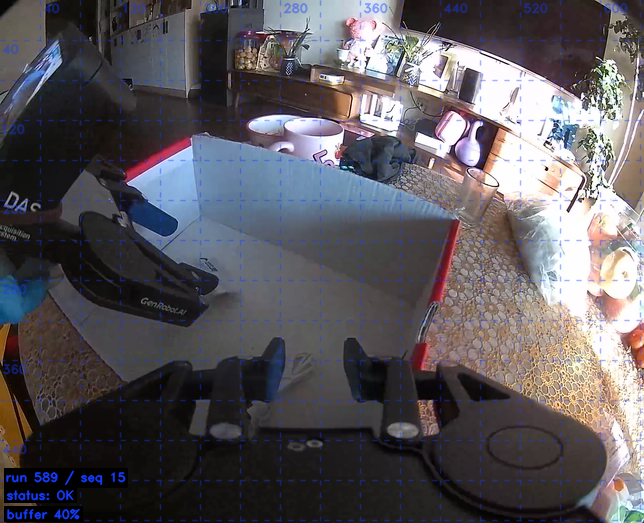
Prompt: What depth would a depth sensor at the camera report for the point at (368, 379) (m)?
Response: 0.093 meters

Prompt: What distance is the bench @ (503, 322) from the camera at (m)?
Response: 0.286 meters

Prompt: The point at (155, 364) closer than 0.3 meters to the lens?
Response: Yes

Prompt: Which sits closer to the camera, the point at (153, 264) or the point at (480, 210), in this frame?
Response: The point at (153, 264)

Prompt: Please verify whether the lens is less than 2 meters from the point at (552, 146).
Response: Yes

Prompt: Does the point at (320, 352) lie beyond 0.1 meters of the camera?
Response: Yes

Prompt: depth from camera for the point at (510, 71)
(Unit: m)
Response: 1.109 meters

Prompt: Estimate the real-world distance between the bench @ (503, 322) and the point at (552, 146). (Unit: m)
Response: 1.472 meters

